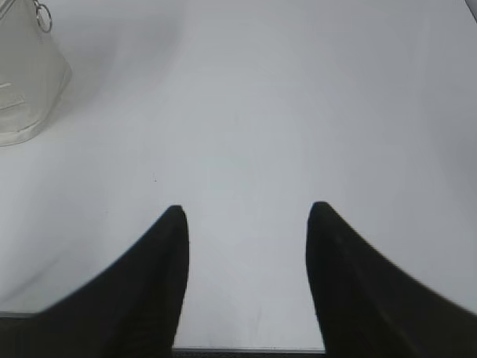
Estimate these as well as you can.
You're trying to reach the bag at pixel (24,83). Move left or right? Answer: Left, judging by the image.
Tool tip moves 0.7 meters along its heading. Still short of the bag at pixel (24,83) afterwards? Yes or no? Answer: No.
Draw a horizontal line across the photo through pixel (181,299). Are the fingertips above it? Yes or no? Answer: Yes.
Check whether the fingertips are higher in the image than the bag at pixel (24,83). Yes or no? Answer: No.
